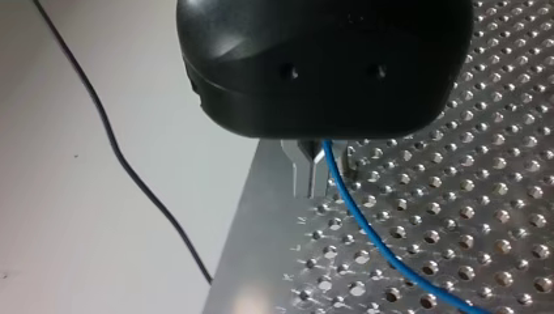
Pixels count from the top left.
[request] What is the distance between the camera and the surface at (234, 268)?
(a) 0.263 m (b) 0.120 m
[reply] (a)
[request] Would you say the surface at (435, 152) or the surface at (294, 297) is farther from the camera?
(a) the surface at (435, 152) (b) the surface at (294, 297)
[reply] (a)
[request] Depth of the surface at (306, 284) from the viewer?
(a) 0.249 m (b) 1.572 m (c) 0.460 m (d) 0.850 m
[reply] (a)
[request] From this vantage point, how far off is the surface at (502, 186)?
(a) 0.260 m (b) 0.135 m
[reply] (a)
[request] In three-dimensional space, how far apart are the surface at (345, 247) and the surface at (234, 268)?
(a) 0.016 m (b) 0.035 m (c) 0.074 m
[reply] (c)
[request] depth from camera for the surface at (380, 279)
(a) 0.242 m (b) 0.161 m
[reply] (a)
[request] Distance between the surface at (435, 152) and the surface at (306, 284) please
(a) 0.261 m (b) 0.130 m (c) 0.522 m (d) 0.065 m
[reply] (b)
